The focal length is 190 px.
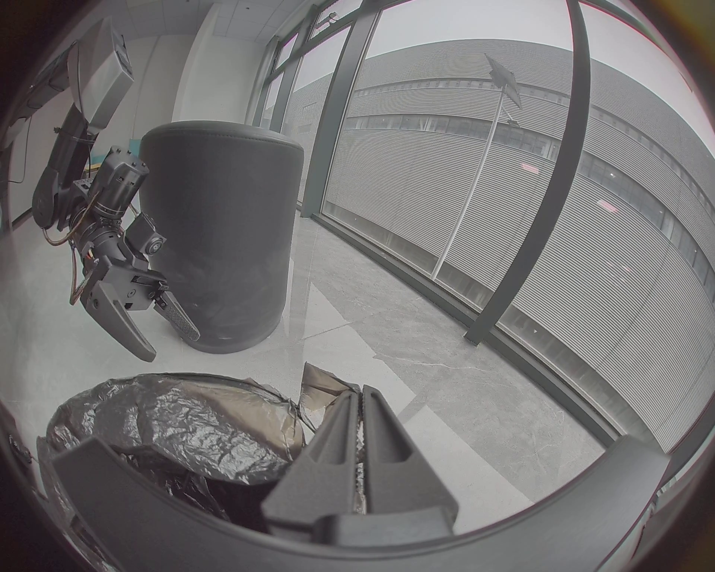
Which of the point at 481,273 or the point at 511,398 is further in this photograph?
the point at 481,273

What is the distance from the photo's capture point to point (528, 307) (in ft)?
1.951

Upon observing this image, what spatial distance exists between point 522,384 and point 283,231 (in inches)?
34.68

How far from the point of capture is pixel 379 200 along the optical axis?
42.10 inches

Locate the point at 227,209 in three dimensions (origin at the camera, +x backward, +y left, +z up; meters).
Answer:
(-0.233, 0.187, 0.111)

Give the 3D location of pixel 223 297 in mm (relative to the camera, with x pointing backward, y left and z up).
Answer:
(-302, 241, -19)

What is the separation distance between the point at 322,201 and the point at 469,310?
1.337 m

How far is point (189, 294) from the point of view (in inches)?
10.64

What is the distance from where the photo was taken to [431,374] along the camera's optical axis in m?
0.488

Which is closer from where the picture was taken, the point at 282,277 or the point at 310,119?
the point at 282,277

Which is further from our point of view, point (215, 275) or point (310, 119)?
point (310, 119)

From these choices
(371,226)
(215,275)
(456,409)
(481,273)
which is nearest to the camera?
(215,275)

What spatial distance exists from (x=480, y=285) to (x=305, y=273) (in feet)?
2.486

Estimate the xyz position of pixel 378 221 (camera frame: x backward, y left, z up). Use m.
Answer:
(-1.104, -0.130, 0.388)

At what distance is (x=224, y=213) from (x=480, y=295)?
0.907m

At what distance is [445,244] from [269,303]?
2.550 ft

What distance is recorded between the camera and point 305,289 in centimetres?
69.5

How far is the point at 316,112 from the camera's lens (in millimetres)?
1348

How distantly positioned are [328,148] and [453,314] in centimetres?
139.9

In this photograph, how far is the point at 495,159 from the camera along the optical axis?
569mm

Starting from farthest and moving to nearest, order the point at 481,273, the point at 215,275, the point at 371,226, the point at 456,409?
the point at 371,226, the point at 481,273, the point at 456,409, the point at 215,275

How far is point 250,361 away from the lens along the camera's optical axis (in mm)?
394

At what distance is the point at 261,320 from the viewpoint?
0.406 meters
